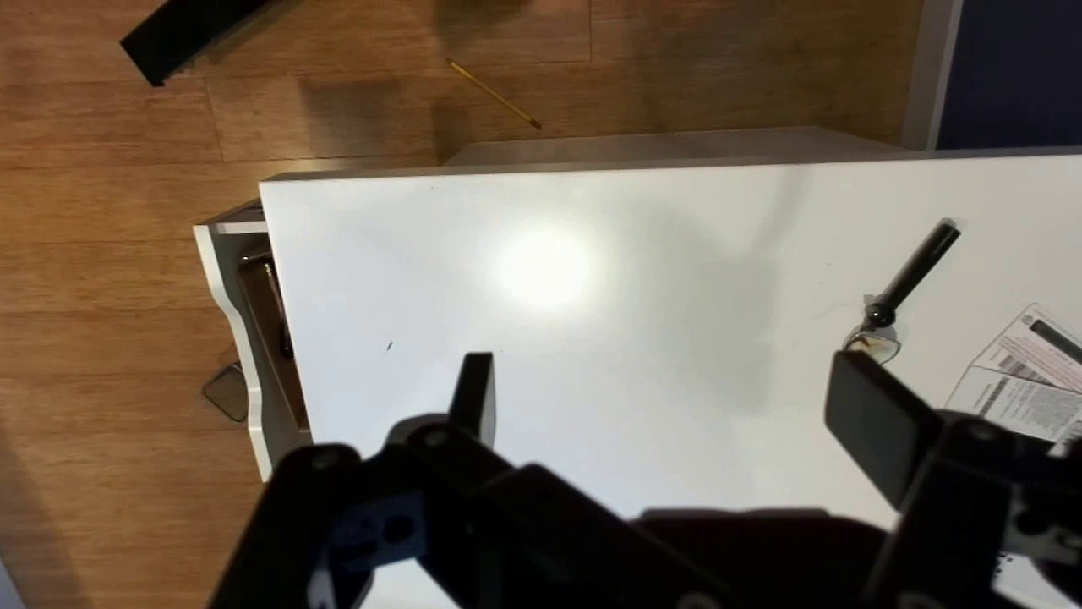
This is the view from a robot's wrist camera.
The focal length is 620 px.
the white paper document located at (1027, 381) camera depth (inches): 15.7
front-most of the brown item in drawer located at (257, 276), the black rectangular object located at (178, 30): brown item in drawer
